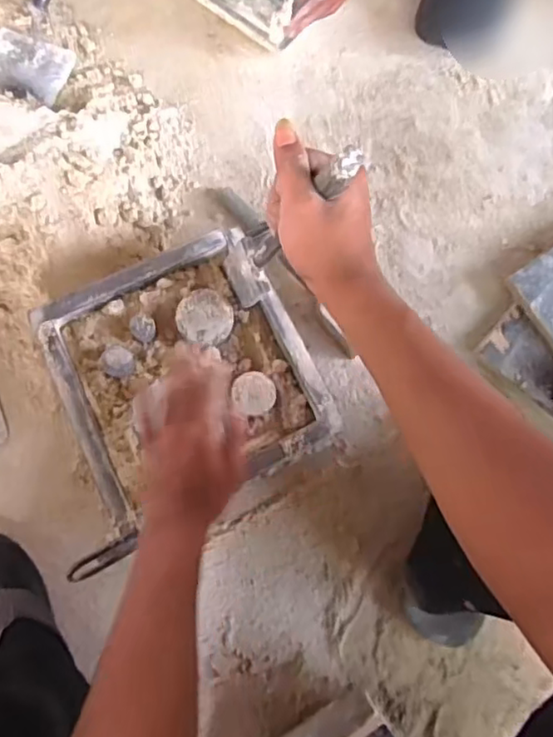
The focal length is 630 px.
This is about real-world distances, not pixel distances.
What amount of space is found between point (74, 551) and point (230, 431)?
27.7 cm

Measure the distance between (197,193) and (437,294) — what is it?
32.1cm

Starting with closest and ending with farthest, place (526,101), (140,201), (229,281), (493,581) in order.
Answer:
(493,581) → (229,281) → (140,201) → (526,101)

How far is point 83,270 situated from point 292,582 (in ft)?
1.37

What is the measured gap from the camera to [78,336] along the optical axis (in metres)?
0.64

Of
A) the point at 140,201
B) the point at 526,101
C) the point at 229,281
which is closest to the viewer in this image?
the point at 229,281

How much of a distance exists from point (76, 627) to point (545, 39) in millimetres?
902

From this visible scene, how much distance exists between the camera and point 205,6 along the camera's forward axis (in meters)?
0.81

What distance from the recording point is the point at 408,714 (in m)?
0.69

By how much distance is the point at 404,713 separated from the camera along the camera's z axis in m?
0.69

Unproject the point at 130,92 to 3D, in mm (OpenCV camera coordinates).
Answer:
(-191, -361, 784)

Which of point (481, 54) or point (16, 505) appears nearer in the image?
point (16, 505)

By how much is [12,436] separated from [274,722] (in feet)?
1.35

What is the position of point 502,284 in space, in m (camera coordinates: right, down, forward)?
(0.271, -0.104, 0.787)

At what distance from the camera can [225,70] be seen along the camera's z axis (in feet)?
2.64

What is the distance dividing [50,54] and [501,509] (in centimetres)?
75.8

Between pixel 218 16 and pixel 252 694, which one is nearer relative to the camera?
pixel 252 694

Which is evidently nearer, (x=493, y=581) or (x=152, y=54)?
(x=493, y=581)

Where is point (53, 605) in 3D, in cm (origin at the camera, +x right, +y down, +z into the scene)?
(-23.7, 24.9, 67.5)

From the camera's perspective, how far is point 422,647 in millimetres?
702

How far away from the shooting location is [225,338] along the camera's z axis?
639 millimetres

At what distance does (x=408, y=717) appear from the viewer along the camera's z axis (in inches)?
27.11

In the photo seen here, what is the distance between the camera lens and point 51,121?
2.297 ft
